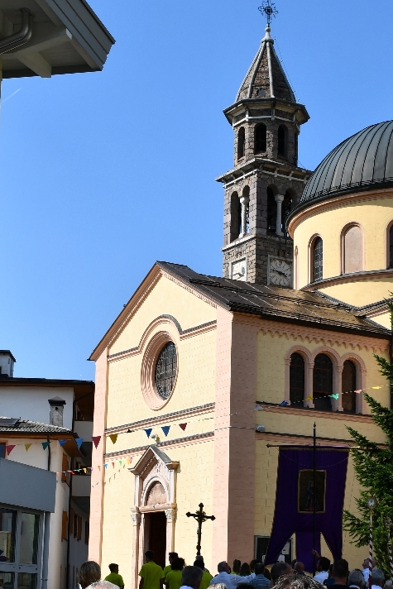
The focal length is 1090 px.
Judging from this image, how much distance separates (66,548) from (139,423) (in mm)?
7192

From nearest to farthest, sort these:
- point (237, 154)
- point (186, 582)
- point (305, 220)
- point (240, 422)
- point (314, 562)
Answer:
point (186, 582) < point (314, 562) < point (240, 422) < point (305, 220) < point (237, 154)

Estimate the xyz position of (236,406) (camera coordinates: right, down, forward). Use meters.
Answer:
(1.23, 3.46, 33.59)

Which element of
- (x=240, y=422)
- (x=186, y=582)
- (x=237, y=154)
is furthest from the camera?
(x=237, y=154)

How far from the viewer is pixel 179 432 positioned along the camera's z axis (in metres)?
36.2

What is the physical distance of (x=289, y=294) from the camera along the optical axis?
39137 millimetres

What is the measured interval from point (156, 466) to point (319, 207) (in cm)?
1214

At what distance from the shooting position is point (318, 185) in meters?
42.6

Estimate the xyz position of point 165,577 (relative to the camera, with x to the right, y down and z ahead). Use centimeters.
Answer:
(-43, 399, 1519)

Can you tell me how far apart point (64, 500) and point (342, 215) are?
15.7m

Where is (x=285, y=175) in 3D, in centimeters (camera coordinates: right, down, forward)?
(494, -654, 6064)

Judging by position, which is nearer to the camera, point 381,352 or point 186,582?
point 186,582

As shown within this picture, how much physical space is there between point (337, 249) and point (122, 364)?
9.14 meters

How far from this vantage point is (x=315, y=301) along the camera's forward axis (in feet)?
129

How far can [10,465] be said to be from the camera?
1181 centimetres

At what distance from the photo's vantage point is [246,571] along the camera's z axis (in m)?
18.1

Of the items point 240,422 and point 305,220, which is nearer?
point 240,422

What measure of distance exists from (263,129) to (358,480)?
31.5 m

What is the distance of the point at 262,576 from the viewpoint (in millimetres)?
13409

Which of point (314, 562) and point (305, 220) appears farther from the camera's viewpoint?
point (305, 220)

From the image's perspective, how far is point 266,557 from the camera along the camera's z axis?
22168 mm

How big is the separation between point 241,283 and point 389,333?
5.87 metres

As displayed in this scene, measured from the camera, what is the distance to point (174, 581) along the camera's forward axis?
1483 cm
